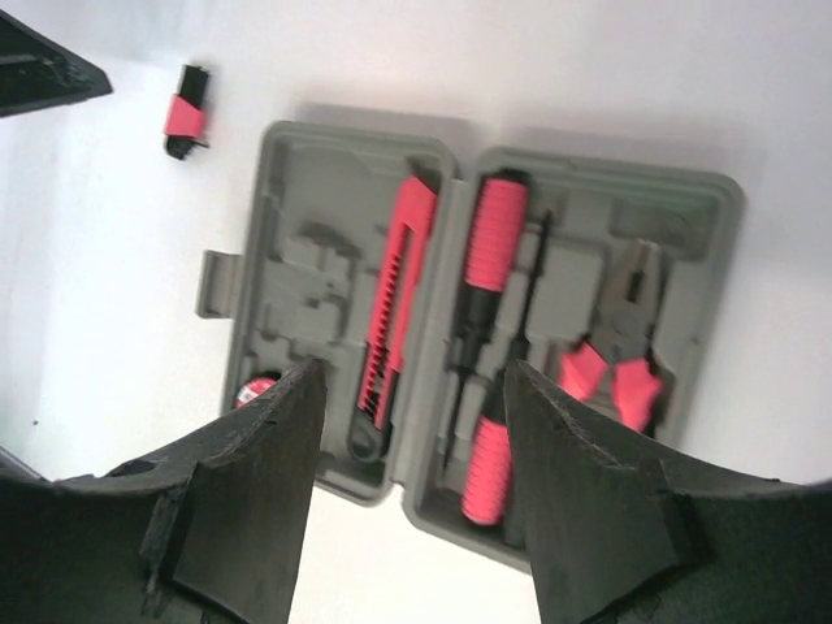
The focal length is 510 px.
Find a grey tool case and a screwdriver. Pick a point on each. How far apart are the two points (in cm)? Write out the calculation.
Grey tool case: at (299, 293), depth ≈ 30.7 cm
Screwdriver: at (503, 194), depth ≈ 24.3 cm
Gap in the image plane ≈ 12.2 cm
Depth gap = 30.7 - 24.3 = 6.4 cm
Total distance = sqrt(gap in the image plane^2 + depth gap^2) = sqrt(12.2^2 + 6.4^2) = 13.8 cm
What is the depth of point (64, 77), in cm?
27.2
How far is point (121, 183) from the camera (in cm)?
37.3
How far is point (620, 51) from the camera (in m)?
0.243
